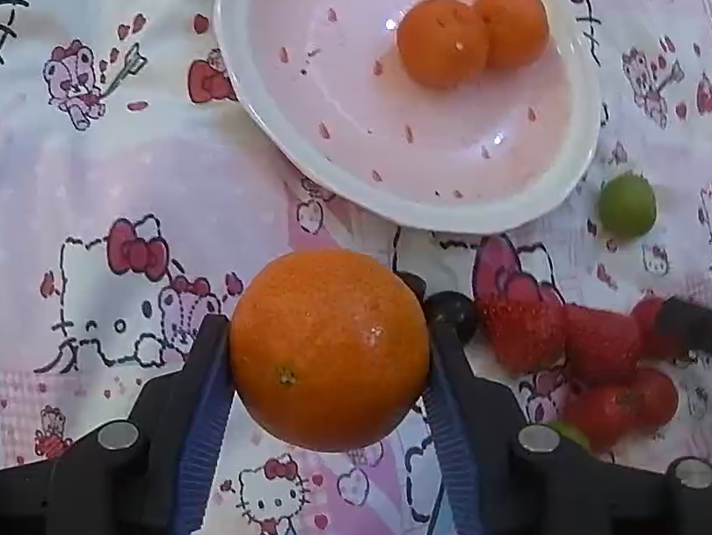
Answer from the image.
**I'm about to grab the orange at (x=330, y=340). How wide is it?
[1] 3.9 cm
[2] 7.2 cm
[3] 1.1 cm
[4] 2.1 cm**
[1] 3.9 cm

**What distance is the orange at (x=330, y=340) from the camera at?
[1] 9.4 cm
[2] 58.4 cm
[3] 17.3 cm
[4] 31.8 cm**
[1] 9.4 cm

